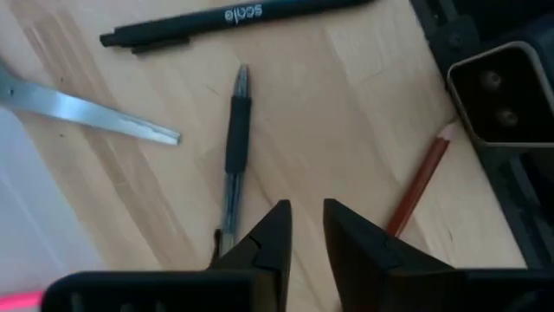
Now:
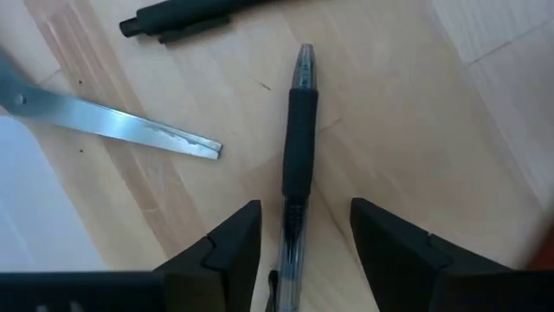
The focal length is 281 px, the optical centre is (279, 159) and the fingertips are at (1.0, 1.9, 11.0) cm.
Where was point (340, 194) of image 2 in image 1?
[267, 171]
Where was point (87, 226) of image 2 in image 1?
[66, 196]
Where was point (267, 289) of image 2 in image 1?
[213, 244]
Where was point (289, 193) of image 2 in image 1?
[230, 171]
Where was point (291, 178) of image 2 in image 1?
[231, 159]
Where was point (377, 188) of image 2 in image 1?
[293, 167]
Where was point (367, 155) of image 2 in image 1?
[285, 144]
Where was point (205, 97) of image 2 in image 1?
[167, 98]
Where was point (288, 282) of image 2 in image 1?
[228, 235]
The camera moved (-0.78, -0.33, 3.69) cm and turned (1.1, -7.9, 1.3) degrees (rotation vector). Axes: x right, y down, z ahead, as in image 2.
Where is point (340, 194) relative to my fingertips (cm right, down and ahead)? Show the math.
Same point in image 1: (267, 171)
Lens distortion: small
Corrected for the turn = (267, 171) rotated by (-1.1, 7.9, -1.3) degrees = (306, 176)
Parallax in x = 306 - 340 = -34 px
Pixels from centre = 306 - 279 = 27 px
Depth = (focal length * move right - pixels from centre * move ahead) / parallax = (281 * (-0.78) - 27 * 3.69) / (-34) = (-219.18 - 99.63) / (-34) = -318.81 / (-34) = 9.4 cm
Right of the camera = (x - centre x) * depth / focal length = (340 - 279) * 9.4 / 281 = 2.0 cm
Down from the camera = (y - centre y) * depth / focal length = (194 - 159) * 9.4 / 281 = 1.2 cm
From the fingertips = (right, down, depth) - fingertips = (2.0, 1.2, 9.4) - (1.0, 1.9, 11.0) = (1.0, -0.7, -1.6) cm
Between the fingers? maybe
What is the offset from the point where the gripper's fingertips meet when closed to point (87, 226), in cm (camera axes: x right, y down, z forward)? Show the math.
Same point in image 1: (66, 196)
Lens distortion: small
Corrected for the turn = (66, 196) rotated by (-1.1, 7.9, -1.3) degrees = (122, 202)
Parallax in x = 122 - 87 = 35 px
Pixels from centre = 122 - 279 = -157 px
Depth = (focal length * move right - pixels from centre * move ahead) / parallax = (281 * (-0.78) - (-157) * 3.69) / 35 = (-219.18 - (-579.33)) / 35 = 360.15 / 35 = 10.3 cm
Right of the camera = (x - centre x) * depth / focal length = (87 - 279) * 10.3 / 281 = -7.0 cm
Down from the camera = (y - centre y) * depth / focal length = (226 - 159) * 10.3 / 281 = 2.5 cm
From the fingertips = (right, down, depth) - fingertips = (-7.0, 2.5, 10.3) - (1.0, 1.9, 11.0) = (-8.0, 0.6, -0.7) cm
Between the fingers? no
